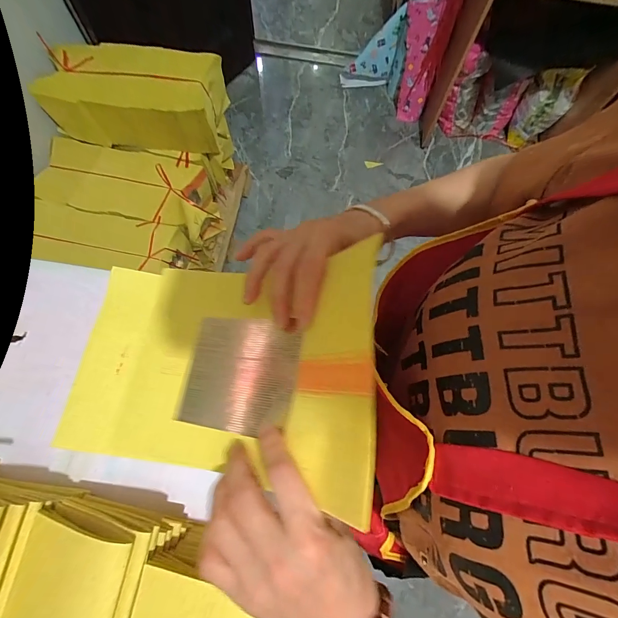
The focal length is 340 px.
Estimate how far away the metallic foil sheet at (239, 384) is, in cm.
26.3
